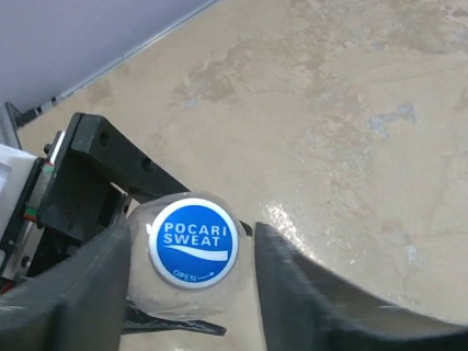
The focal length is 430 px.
**Question:** Range to the blue cap at (193, 235)?
[a] 14.9 inches
[b] 5.3 inches
[c] 8.9 inches
**Answer:** [b]

